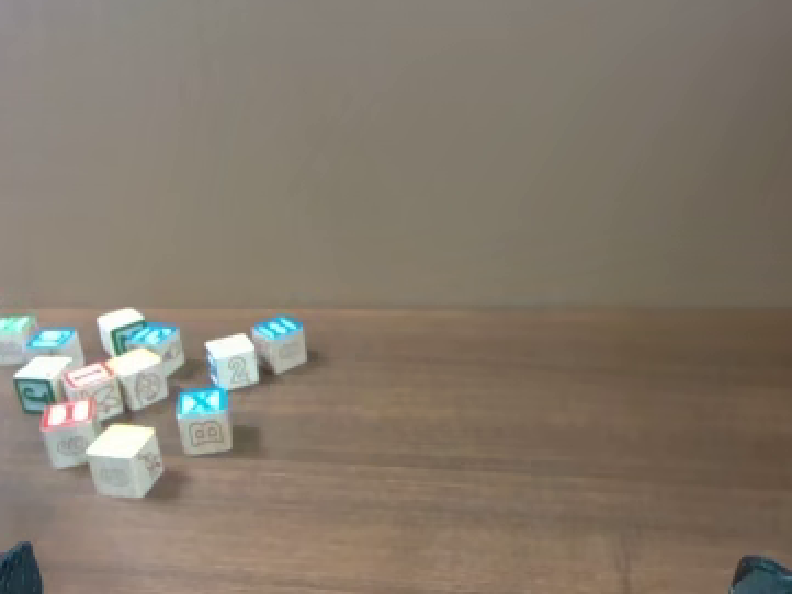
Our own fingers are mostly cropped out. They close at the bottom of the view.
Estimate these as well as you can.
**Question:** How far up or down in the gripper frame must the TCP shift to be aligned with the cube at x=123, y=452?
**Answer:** down by 159 mm

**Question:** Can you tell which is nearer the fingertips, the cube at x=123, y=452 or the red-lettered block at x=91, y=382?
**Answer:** the cube

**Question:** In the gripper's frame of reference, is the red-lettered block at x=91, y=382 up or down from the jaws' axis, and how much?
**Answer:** down by 159 mm

